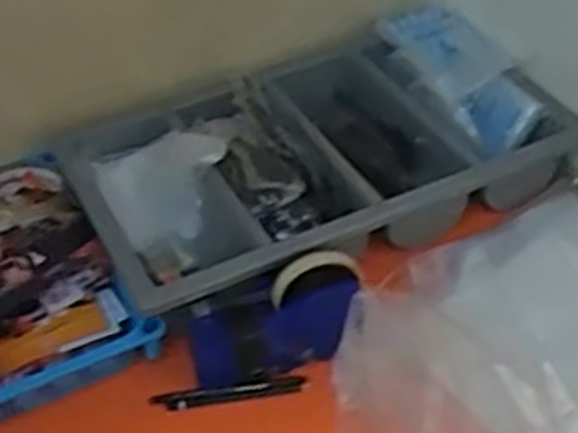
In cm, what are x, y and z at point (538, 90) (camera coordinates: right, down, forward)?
(27.2, -13.7, 102.5)

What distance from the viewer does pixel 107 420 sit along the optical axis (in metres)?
0.856

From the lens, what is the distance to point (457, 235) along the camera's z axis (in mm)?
1011

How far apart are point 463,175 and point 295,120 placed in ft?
0.628

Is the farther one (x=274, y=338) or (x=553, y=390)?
(x=274, y=338)

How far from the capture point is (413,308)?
0.806 meters

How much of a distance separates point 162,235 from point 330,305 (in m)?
0.236

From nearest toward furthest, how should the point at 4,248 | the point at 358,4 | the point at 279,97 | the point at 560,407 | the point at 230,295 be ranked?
the point at 560,407
the point at 230,295
the point at 4,248
the point at 279,97
the point at 358,4

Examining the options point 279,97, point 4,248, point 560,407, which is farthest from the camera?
point 279,97

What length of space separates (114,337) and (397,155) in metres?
0.381

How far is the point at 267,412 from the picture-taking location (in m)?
0.852

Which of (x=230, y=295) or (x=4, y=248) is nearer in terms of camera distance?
(x=230, y=295)

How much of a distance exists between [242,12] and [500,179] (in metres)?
0.366

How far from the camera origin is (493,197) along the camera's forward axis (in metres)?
0.990

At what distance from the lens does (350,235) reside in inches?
36.20

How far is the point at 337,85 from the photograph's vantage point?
114.4 cm

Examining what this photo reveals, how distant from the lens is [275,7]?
1.157 meters

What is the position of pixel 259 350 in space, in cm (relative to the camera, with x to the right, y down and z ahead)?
(-2.7, 12.0, 86.1)

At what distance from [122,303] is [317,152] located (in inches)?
9.92

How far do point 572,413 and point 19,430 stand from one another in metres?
0.468

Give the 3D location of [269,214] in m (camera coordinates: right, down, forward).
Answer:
(-0.020, -0.003, 0.936)

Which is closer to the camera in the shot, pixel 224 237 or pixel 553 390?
pixel 553 390

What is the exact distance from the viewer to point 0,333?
90.1 centimetres
